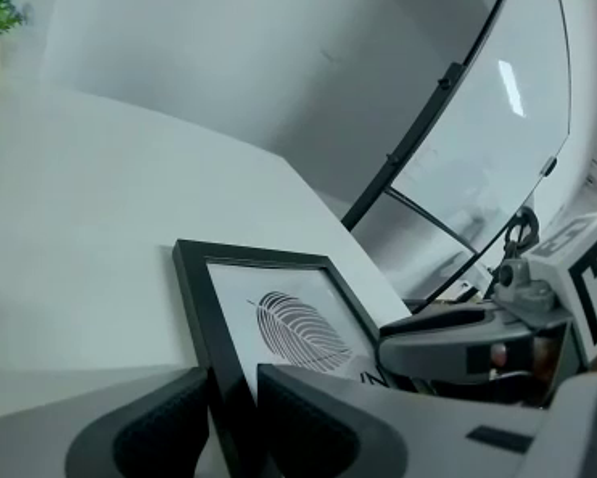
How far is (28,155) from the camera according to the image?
11.6 centimetres

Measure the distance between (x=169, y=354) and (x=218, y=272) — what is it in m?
0.062

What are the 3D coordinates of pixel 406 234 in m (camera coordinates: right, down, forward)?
(0.617, -0.030, 1.408)

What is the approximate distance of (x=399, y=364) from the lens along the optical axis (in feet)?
0.523

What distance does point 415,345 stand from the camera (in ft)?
0.504

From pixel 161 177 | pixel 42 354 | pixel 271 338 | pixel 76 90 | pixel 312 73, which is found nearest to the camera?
pixel 42 354

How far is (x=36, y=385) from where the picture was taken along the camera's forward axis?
1.85 inches

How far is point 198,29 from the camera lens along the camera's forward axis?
0.424m

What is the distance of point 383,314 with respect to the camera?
0.856 ft

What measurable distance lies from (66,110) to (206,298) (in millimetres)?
324

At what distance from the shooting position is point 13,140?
0.113 meters

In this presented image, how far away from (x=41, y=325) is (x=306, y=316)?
0.157 m

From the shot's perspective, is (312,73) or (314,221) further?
(312,73)

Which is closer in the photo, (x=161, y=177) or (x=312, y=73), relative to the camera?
(x=161, y=177)

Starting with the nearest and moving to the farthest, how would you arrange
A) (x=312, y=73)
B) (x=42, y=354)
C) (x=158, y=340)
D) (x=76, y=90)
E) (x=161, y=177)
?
(x=42, y=354) → (x=158, y=340) → (x=161, y=177) → (x=76, y=90) → (x=312, y=73)

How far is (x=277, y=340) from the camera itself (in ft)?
0.447

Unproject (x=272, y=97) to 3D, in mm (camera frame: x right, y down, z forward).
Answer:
(-54, -388, 619)

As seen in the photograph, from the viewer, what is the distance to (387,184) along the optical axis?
574mm

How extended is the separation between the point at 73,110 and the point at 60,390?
1.130 feet

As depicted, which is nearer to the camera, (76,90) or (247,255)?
(247,255)

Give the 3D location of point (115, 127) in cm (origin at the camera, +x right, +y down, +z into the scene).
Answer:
(-22.0, -14.7, 23.3)

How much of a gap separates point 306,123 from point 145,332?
0.746 meters

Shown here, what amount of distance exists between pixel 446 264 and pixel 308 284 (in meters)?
2.242
